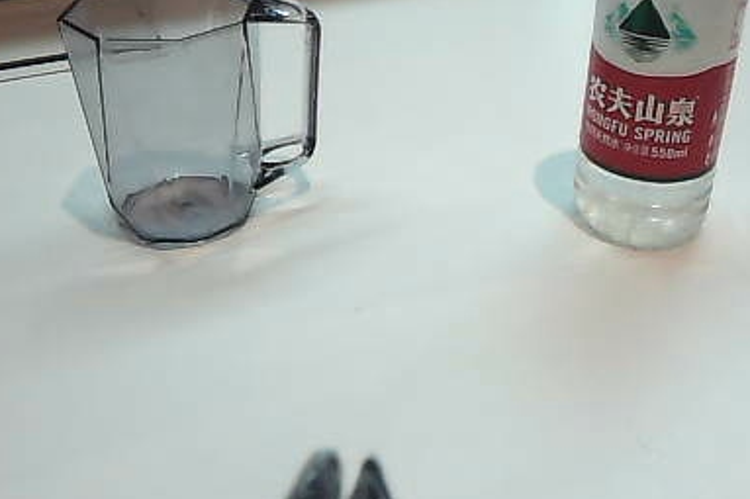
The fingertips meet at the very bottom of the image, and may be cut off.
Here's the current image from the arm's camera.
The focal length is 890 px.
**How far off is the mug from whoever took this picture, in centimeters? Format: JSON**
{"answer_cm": 37}

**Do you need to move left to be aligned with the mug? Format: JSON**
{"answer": true}

